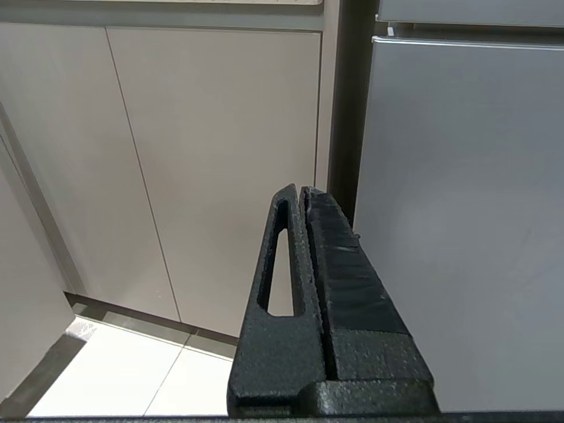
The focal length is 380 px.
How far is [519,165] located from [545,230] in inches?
3.49

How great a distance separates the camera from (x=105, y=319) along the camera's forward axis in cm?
105.4

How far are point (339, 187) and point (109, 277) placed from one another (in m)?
0.63

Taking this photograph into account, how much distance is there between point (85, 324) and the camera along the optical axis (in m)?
1.04

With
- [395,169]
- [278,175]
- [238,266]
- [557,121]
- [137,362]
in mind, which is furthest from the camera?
[137,362]

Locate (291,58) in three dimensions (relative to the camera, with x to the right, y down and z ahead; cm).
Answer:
(1.1, -19.6, 48.4)

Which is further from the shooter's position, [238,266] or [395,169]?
[238,266]

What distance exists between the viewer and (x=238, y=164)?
1.964 feet

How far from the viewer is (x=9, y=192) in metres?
0.71

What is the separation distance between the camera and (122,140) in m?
0.64

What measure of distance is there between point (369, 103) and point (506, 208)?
0.631 ft

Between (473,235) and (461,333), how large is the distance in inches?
6.87

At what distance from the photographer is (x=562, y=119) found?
0.36m

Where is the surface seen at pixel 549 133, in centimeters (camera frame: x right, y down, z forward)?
(25.8, -7.5, 36.9)

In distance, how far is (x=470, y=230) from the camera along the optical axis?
17.67 inches

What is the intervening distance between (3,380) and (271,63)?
850 mm

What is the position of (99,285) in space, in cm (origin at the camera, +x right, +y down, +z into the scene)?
(-46.0, 18.6, 93.7)

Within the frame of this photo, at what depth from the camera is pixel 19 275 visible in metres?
0.76

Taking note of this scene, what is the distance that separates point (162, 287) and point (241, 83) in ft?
1.75

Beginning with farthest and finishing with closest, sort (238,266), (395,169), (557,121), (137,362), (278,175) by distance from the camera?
(137,362), (238,266), (278,175), (395,169), (557,121)

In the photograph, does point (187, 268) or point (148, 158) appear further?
point (187, 268)

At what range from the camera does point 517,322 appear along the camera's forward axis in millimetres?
500
